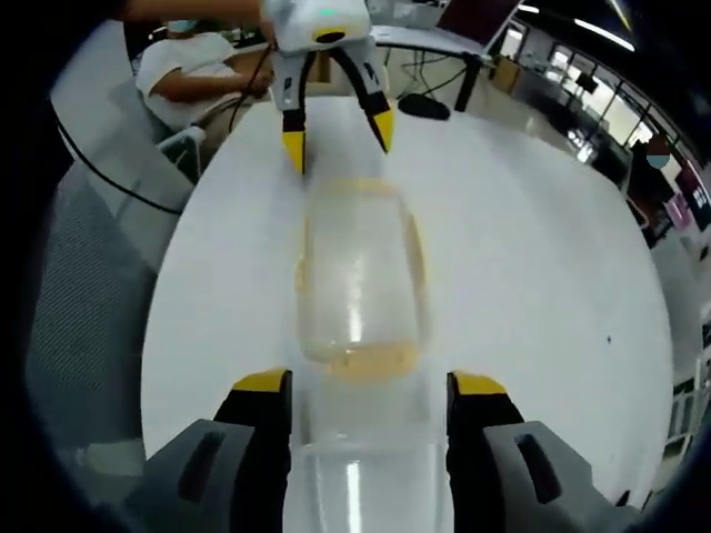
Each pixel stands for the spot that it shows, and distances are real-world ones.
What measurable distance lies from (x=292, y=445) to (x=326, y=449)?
0.026 metres

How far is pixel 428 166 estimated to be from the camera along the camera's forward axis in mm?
284

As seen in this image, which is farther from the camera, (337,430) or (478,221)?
(478,221)

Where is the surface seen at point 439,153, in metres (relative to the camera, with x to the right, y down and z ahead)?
(0.108, -0.170, 0.302)

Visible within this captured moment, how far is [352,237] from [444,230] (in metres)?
0.097

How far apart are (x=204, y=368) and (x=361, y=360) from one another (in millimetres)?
137

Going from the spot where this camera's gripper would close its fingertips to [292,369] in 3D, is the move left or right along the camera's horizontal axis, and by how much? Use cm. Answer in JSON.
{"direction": "left", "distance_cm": 6.7}

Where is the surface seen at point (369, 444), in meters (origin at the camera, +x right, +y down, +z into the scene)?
(0.003, 0.132, 0.142)

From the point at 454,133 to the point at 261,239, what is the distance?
35.5 centimetres

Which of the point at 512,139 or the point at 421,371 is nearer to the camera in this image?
the point at 421,371

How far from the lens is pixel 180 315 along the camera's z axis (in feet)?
0.566

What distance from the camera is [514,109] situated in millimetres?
2468

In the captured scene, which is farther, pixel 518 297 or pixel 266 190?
pixel 266 190

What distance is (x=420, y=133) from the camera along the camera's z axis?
1.066 ft

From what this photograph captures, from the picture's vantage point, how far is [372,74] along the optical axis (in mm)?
159

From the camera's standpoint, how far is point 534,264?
22.7cm

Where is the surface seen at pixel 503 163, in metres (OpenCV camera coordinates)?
(0.233, -0.179, 0.316)

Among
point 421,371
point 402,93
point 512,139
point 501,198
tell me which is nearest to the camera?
point 421,371

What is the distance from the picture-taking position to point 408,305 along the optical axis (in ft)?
0.639

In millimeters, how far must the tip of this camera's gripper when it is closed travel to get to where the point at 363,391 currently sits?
51

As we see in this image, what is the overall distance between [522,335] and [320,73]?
6.872ft

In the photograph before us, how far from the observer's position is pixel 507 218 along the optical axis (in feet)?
0.837

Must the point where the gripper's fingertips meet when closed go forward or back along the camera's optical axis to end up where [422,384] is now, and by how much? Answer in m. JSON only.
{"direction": "forward", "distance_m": 0.039}

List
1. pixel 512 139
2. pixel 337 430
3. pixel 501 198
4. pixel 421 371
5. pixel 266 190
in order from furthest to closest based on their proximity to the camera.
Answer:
pixel 512 139
pixel 501 198
pixel 266 190
pixel 421 371
pixel 337 430

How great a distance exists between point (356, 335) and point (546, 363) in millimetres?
198

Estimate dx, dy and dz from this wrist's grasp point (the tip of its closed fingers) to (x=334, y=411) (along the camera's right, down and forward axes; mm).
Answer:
(-34, 51, 26)

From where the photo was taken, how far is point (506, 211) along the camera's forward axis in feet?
0.855
